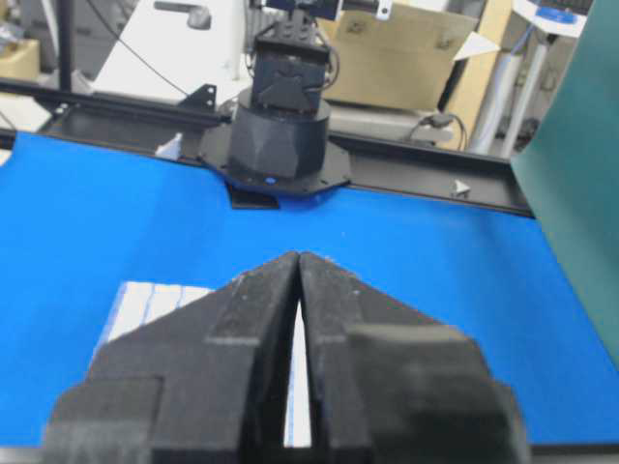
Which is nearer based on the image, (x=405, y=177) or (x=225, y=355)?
(x=225, y=355)

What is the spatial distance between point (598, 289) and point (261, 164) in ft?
1.28

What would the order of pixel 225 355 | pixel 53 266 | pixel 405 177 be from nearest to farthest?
pixel 225 355 < pixel 53 266 < pixel 405 177

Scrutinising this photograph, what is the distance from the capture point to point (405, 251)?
2.353 feet

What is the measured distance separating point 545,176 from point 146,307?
0.51 meters

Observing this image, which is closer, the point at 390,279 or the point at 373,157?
the point at 390,279

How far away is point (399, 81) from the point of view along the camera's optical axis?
1.20m

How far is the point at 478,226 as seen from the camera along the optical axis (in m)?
0.79

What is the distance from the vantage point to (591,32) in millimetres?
663

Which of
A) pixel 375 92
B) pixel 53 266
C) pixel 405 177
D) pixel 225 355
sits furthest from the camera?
pixel 375 92

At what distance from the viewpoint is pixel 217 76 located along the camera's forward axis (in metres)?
1.19

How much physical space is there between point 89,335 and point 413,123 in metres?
0.84

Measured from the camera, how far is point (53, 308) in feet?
1.85

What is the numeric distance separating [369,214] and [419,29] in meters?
0.52

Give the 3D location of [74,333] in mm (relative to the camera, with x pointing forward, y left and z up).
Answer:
(540, 198, -80)

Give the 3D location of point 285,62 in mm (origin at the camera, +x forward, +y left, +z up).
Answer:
(654, 20, 186)

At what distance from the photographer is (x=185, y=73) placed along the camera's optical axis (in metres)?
1.18

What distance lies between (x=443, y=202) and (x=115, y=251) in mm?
427

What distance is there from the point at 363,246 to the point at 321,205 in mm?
101

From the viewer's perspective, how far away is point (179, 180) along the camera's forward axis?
0.79 meters

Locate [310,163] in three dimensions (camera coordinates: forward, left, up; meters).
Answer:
(0.760, -0.007, 0.094)

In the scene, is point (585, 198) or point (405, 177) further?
point (405, 177)

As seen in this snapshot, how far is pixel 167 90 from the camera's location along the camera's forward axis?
1.09 m
